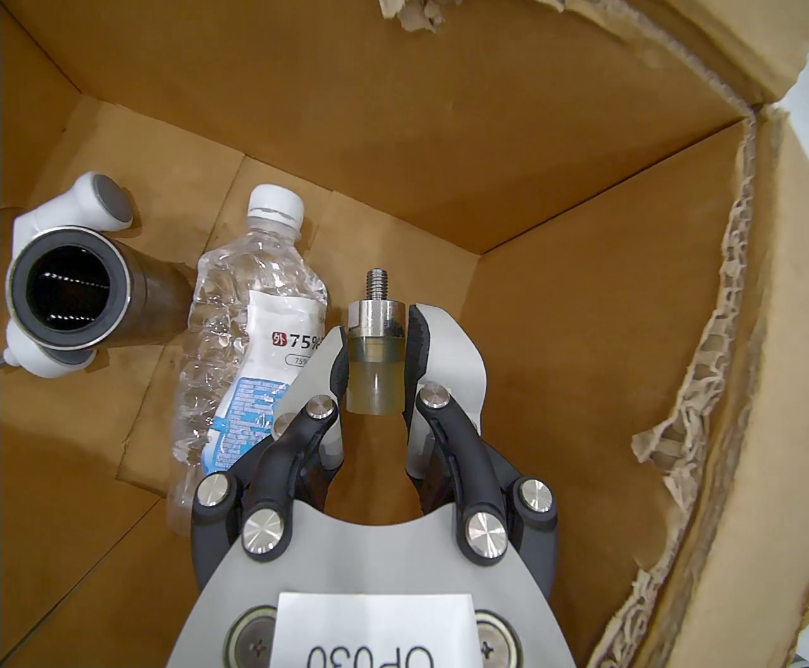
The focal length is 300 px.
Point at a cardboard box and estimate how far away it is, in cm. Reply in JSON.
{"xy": [585, 179], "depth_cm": 11.9}
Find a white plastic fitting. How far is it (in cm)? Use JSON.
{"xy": [97, 205], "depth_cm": 15.5}
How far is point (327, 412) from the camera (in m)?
0.086
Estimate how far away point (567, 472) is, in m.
0.102
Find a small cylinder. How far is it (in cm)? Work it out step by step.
Location: (77, 288)
Endpoints: (99, 233), (99, 346)
Apparent size = 346 − 233 = 113 px
Real size ≈ 4.7 cm
Depth = focal length × real size / apparent size = 300 × 4.7 / 113 = 12.5 cm
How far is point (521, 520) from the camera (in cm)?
6.5
